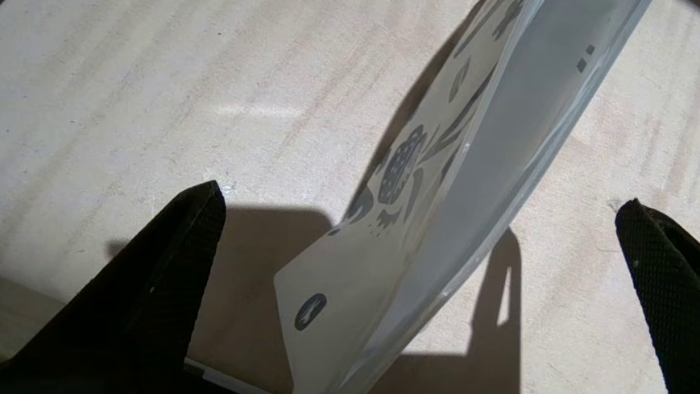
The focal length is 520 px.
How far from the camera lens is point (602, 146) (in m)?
0.19

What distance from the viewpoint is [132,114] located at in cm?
17.0

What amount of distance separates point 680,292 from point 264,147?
0.13 metres

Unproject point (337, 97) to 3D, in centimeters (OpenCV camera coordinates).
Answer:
(-0.4, -3.4, 17.9)

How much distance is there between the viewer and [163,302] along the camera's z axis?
0.09 metres

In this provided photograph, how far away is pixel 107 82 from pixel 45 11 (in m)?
0.03

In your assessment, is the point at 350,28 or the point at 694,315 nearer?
the point at 694,315

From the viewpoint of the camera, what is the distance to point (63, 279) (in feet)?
0.56

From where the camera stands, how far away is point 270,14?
7.03 inches

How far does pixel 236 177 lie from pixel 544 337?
121mm

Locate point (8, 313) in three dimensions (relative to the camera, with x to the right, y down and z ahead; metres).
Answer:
(-0.536, 0.184, 0.830)

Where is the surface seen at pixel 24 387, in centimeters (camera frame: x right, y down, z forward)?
(-4.2, 2.5, 6.7)

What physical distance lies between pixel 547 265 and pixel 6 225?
0.590ft

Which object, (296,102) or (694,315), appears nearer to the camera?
(694,315)

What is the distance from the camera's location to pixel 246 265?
0.561 ft

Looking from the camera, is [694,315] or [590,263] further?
[590,263]

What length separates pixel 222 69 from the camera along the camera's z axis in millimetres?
175

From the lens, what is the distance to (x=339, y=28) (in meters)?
0.18

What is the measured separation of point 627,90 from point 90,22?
19.0 centimetres

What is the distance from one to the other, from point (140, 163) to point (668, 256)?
0.15 metres

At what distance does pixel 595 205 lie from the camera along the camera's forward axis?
18.9 cm
